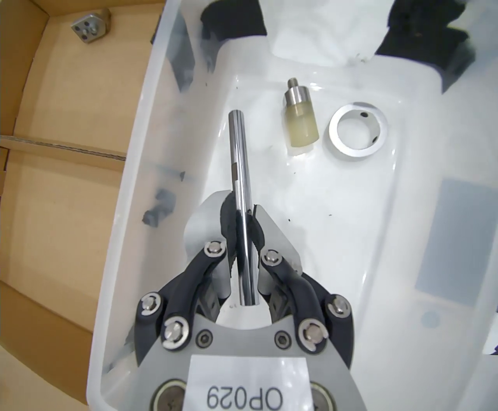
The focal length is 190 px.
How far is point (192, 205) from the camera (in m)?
0.187
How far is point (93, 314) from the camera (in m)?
0.209
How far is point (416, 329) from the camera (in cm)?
16.1
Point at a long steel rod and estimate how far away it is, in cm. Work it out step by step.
Pixel: (246, 252)
Endpoints: (238, 110), (249, 305)
Apparent size = √((249 − 238)² + (305 − 110)²) = 195 px
Physical size ≈ 13.2 cm
Distance = focal length × physical size ÷ apparent size = 190 × 13.2 ÷ 195 = 12.9 cm
